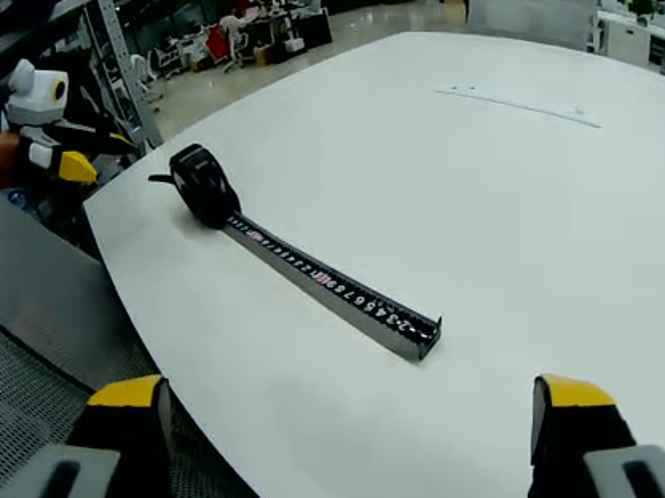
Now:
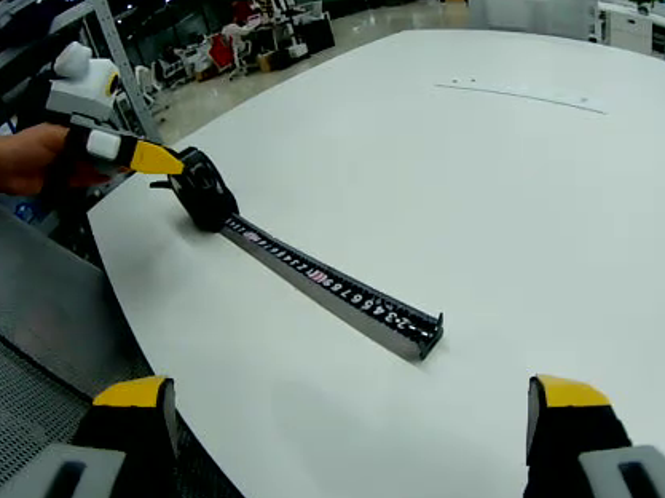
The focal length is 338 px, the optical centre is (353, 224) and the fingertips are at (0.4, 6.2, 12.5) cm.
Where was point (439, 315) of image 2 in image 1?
[438, 318]
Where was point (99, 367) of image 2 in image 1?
[101, 359]
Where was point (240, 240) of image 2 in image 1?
[242, 238]
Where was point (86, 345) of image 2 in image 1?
[88, 337]
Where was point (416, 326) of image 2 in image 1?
[416, 328]
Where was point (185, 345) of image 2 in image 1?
[189, 341]
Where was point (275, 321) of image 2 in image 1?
[276, 320]
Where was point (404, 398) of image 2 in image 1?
[401, 397]
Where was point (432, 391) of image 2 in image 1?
[431, 391]
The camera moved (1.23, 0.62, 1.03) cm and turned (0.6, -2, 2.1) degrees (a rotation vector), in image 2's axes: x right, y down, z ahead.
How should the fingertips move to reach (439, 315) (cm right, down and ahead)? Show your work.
Match in image 1: (438, 318)
Lens distortion: small
Without the rotation = (438, 318) rotated by (-0.6, 2, -2.1) degrees = (454, 319)
Disparity in x = 454 - 439 = 15 px
Pixels from centre = 454 - 353 = 101 px
Depth = (focal length * move right - pixels from centre * move ahead) / disparity = (338 * 1.23 - 101 * 1.03) / 15 = (415.74 - 104.03) / 15 = 311.71 / 15 = 20.8 cm
Right of the camera ~ 5.5 cm
Down from the camera ~ 5.9 cm
From the fingertips = (right, down, depth) - fingertips = (5.5, 5.9, 20.8) - (0.4, 6.2, 12.5) = (5.1, -0.3, 8.3) cm
Would closing now pinch that exact spot? no
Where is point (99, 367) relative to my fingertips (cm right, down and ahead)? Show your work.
Match in image 1: (101, 359)
Lens distortion: too large to triangulate
Estimated depth ~ 20.2 cm
Right of the camera ~ -21.1 cm
Down from the camera ~ 11.9 cm
From the fingertips = (right, down, depth) - fingertips = (-21.1, 11.9, 20.2) - (0.4, 6.2, 12.5) = (-21.5, 5.7, 7.7) cm
Would closing now pinch that exact spot? no
